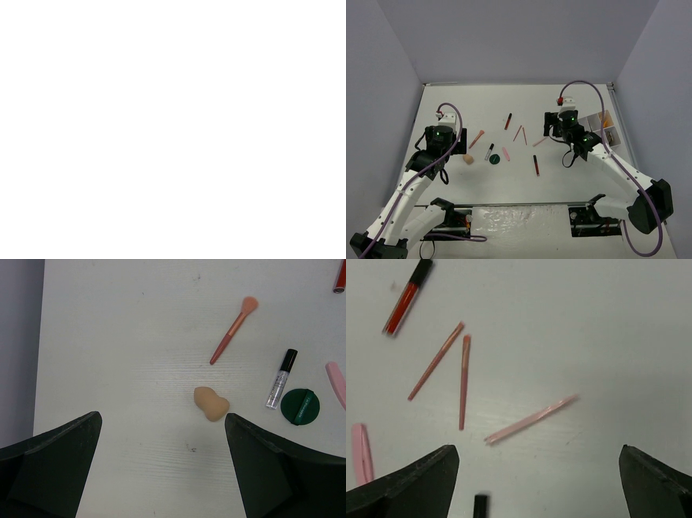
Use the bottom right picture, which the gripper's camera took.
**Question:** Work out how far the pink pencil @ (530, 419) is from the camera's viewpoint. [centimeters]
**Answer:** 32.8cm

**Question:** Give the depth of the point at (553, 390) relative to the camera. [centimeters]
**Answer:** 33.3cm

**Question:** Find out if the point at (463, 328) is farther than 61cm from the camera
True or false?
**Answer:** False

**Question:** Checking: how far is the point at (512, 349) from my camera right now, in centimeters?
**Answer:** 35.1cm

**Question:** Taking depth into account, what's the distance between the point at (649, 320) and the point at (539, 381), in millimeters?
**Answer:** 137mm

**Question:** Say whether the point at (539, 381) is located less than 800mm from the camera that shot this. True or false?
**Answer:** True

